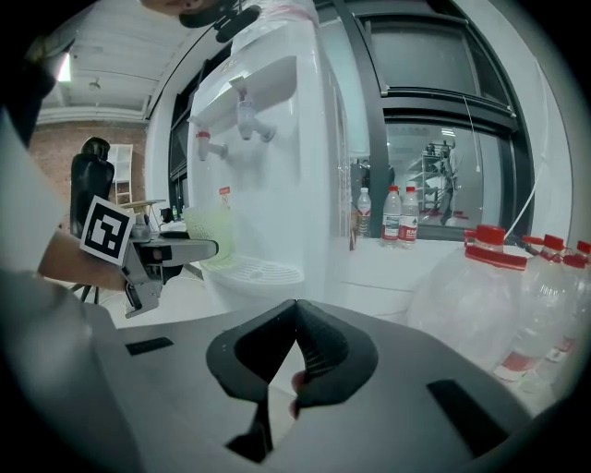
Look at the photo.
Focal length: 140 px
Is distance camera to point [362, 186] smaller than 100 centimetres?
yep
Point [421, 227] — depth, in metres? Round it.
Estimated at 0.57 metres.
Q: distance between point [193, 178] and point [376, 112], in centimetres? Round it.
Somewhere around 78 centimetres.
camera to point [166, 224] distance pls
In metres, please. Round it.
I'd estimate 1.42 metres.
